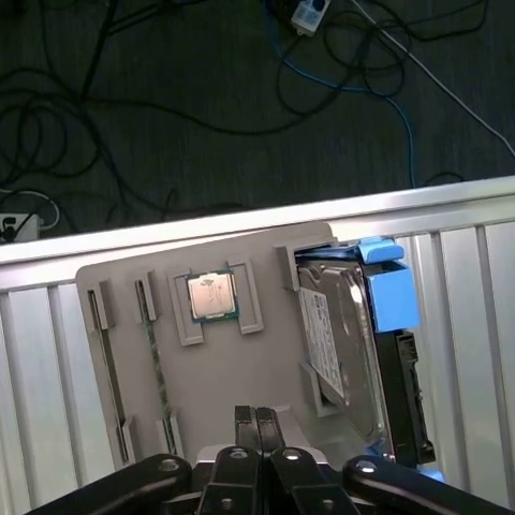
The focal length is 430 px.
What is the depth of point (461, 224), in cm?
35.4
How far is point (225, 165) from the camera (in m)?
1.169
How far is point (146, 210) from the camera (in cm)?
116.1
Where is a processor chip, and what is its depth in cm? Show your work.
Position in the image: (210, 290)
Opposite edges: (208, 272), (215, 318)
Apparent size = sqrt((215 - 208)^2 + (318 - 272)^2) = 47 px
True size ≈ 3.6 cm
Depth = focal length * true size / apparent size = 430 * 3.6 / 47 = 32.9 cm
